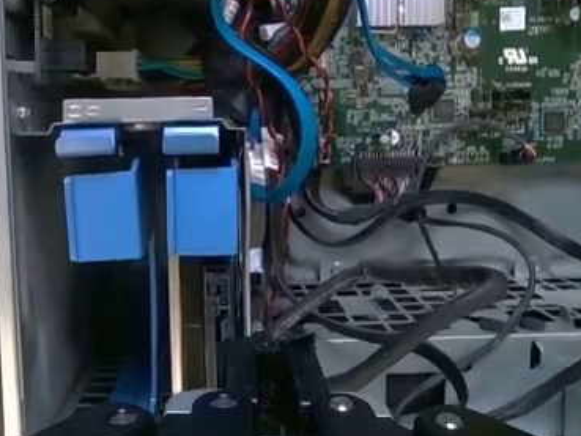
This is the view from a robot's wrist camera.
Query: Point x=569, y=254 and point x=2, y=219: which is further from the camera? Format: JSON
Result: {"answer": "point x=569, y=254"}
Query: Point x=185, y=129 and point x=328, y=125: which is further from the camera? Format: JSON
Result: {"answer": "point x=328, y=125"}
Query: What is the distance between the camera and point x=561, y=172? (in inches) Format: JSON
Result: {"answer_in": 13.9}
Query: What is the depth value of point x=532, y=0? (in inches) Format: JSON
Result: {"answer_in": 12.7}
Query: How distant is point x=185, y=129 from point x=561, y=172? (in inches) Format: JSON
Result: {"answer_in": 9.8}
